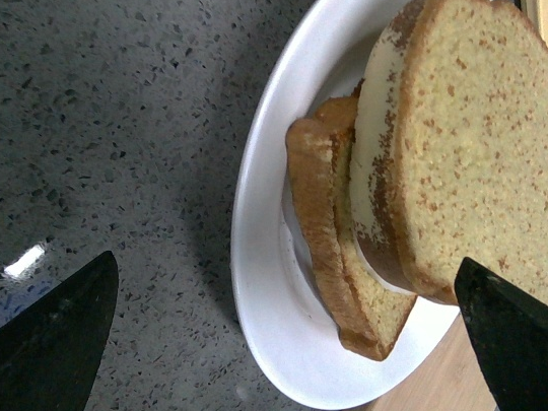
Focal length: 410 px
Robot, how far forward along the tool axis is the plate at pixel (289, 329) from your fingertips? Reply in plain English.
Answer: Looks like 1.0 in.
I need to line up with the plate. How far sideways? Reply in plain English.
Answer: That's 0.2 in right.
vertical offset, wrist-cam image, gripper line to the plate
Reply in plain English.
Answer: The plate is 1.9 in down.
